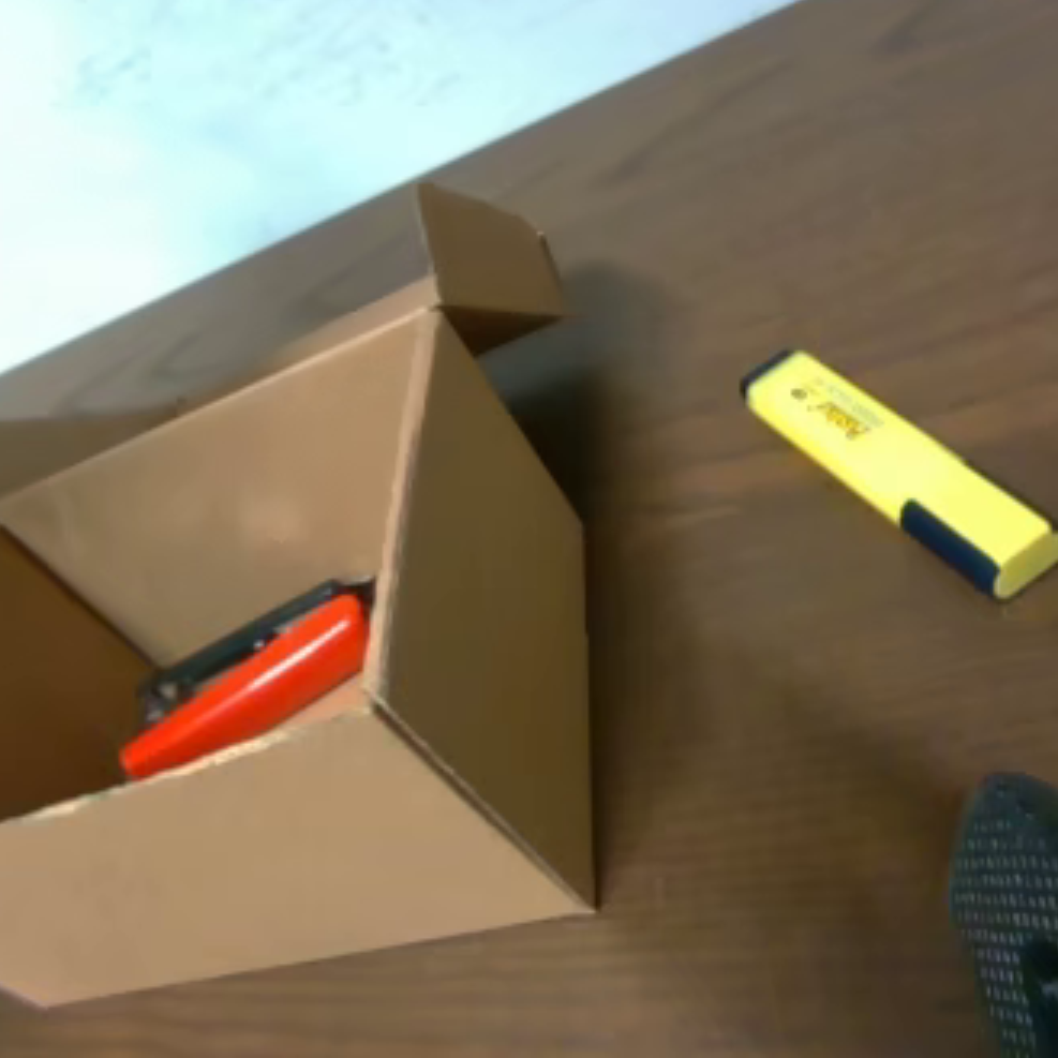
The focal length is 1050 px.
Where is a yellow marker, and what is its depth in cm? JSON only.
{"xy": [963, 516], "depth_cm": 25.8}
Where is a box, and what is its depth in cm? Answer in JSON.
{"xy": [377, 831], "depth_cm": 23.1}
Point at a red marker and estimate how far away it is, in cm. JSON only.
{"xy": [313, 657], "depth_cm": 34.7}
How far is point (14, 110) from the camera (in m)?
0.646
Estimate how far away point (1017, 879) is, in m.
0.084
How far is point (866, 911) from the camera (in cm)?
22.2
